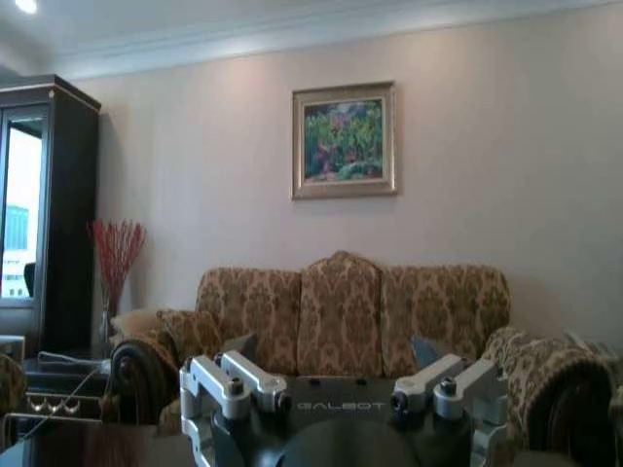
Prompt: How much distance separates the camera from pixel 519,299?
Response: I'd estimate 2.09 meters.

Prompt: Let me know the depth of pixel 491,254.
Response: I'd estimate 2.14 meters.

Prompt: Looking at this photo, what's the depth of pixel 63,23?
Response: 2.60 meters.

